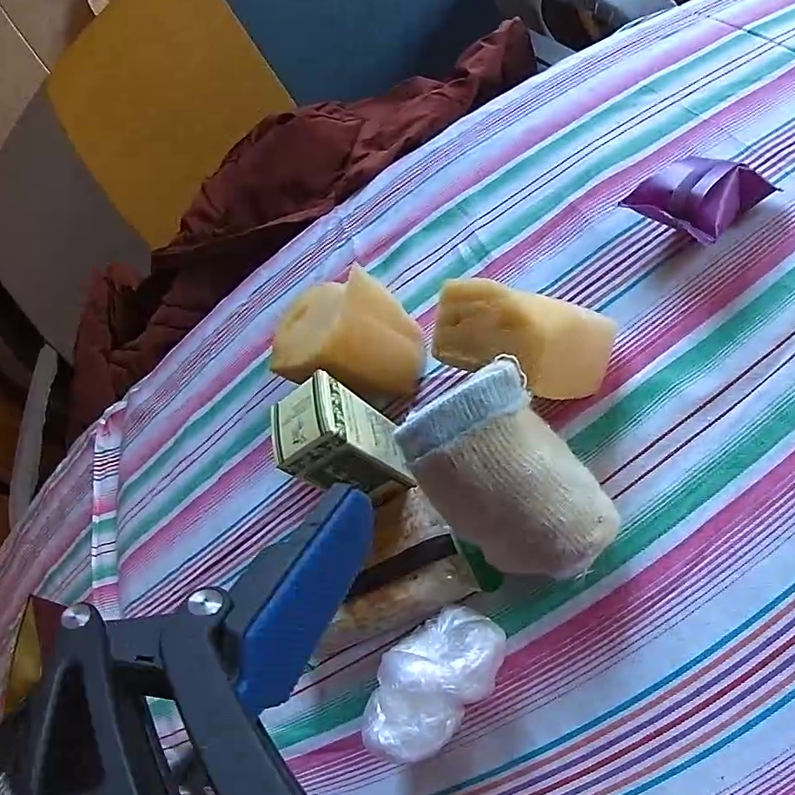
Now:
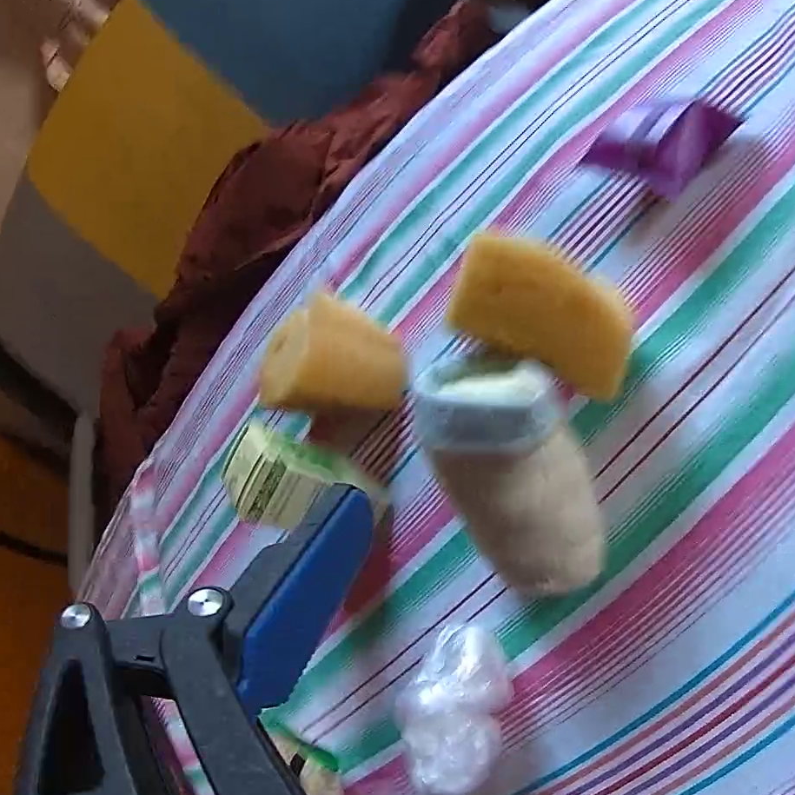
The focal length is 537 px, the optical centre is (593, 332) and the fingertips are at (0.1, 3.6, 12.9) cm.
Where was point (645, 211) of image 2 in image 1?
[672, 255]
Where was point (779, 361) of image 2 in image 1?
[778, 404]
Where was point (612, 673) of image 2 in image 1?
[597, 662]
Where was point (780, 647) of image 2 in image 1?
[755, 649]
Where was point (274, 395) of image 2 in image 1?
[290, 361]
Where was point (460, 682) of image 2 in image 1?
[445, 664]
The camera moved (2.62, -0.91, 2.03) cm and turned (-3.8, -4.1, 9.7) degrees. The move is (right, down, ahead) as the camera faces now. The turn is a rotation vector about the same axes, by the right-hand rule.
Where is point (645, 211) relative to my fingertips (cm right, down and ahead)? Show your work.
In image 1: (672, 255)
Lens distortion: small
Corrected for the turn = (672, 255) rotated by (3.8, 4.1, -9.7) degrees = (695, 201)
Parallax in x = 695 − 645 = 50 px
Pixels from centre = 695 − 593 = 102 px
Depth = (focal length × move right − pixels from centre × move ahead) / parallax = (537 × 2.62 − 102 × 2.03) / 50 = (1406.94 − 207.06) / 50 = 1199.88 / 50 = 24.0 cm
Right of the camera = (x − centre x) × depth / focal length = (645 − 593) × 24.0 / 537 = 2.3 cm
Down from the camera = (y − centre y) × depth / focal length = (211 − 332) × 24.0 / 537 = -5.4 cm
From the fingertips = (right, down, depth) − fingertips = (2.3, -5.4, 24.0) − (0.1, 3.6, 12.9) = (2.2, -9.0, 11.1) cm
If I closed now, would that point be between the fingertips? no
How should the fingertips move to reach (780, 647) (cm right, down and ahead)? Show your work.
In image 1: (755, 649)
Lens distortion: large, but it mostly cancels out here
Corrected for the turn = (755, 649) rotated by (3.8, 4.1, -9.7) degrees = (840, 576)
Parallax in y = 576 − 647 = -71 px
Pixels from centre = 576 − 332 = 244 px
Depth = (focal length × move down − pixels from centre × move ahead) / parallax = (537 × (-0.91) − 244 × 2.03) / (-71) = (-488.67 − 495.32) / (-71) = -983.99 / (-71) = 13.9 cm
Right of the camera ≈ 5.8 cm
Down from the camera ≈ 9.8 cm
From the fingertips = (right, down, depth) − fingertips = (5.8, 9.8, 13.9) − (0.1, 3.6, 12.9) = (5.7, 6.2, 1.0) cm
If I closed now, would that point be between the fingertips? no
